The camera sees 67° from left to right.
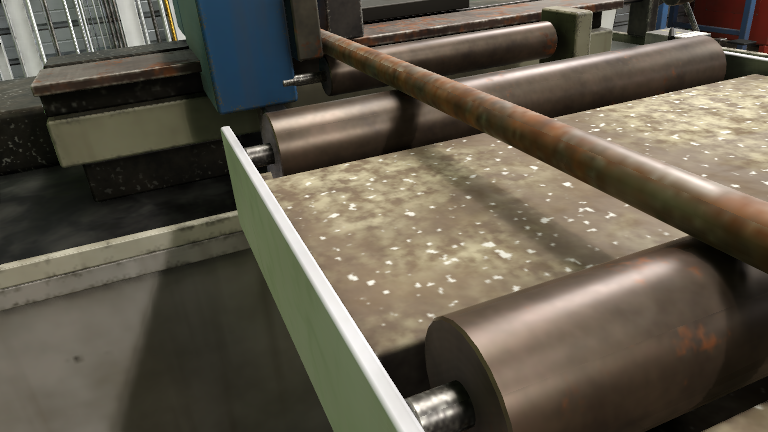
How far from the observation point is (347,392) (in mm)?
231

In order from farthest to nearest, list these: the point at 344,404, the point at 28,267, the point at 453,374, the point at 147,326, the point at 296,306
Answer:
1. the point at 147,326
2. the point at 28,267
3. the point at 296,306
4. the point at 344,404
5. the point at 453,374

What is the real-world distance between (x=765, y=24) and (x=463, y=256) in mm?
4121

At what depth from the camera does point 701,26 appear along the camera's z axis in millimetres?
3705

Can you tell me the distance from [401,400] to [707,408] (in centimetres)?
13.2

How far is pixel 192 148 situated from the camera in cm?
70.1

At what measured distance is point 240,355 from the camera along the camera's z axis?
2.199 ft

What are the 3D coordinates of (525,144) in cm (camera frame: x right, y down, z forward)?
(7.3, -3.7, 29.9)

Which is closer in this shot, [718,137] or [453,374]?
[453,374]

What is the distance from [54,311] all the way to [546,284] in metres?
0.529

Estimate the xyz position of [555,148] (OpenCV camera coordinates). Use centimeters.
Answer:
(8.2, -3.2, 27.7)

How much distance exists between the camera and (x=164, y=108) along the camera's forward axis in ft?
2.169

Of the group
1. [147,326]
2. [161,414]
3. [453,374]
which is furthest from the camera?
[161,414]

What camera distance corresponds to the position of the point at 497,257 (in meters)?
0.282

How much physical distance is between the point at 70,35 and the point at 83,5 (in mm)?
233

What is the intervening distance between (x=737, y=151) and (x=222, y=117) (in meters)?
0.532

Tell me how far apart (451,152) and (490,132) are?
87 millimetres

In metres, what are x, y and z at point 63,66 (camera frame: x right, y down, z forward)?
(-0.373, -0.174, 0.673)

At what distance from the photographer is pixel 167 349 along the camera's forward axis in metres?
0.631

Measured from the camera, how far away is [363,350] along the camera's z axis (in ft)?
0.680

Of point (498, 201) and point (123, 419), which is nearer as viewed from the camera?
point (498, 201)

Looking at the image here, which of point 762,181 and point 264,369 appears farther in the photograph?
point 264,369

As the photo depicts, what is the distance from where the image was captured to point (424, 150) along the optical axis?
0.423 m
